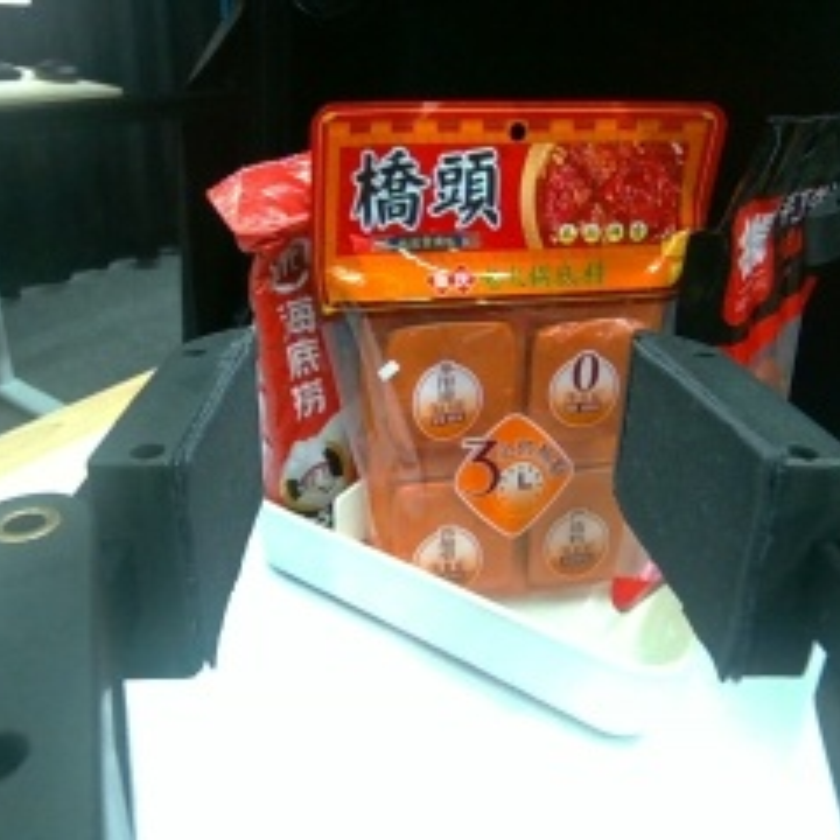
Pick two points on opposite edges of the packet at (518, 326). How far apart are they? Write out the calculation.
Actual size ≈ 22.9 cm
Edges: (518, 103), (518, 593)
Size in the image = 593 - 103 = 490 px
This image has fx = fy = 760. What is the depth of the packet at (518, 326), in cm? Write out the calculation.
Depth = focal length × actual size / size in the image = 760 × 22.9 / 490 = 35.5 cm
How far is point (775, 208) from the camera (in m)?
0.232
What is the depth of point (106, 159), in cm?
237.7
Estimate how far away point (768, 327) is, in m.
0.254
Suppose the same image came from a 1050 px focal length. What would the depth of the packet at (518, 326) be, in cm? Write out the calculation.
Depth = focal length × actual size / size in the image = 1050 × 22.9 / 490 = 49.1 cm
